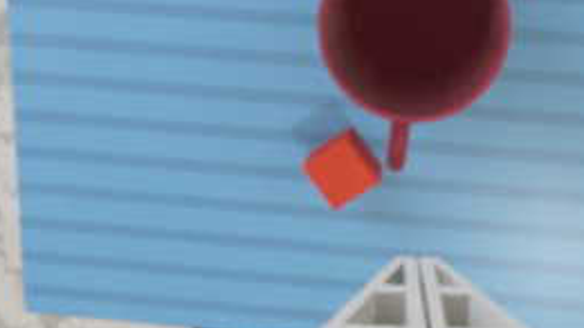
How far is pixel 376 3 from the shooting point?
483 millimetres

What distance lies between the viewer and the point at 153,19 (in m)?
0.512

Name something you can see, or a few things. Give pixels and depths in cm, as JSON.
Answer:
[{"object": "mug", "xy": [414, 30], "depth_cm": 48.3}, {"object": "block", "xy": [342, 167], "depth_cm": 48.3}]

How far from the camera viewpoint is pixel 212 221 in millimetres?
541

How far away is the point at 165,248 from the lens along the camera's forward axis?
55.1 cm

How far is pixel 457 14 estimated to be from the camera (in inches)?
18.77

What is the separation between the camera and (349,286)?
0.537 meters
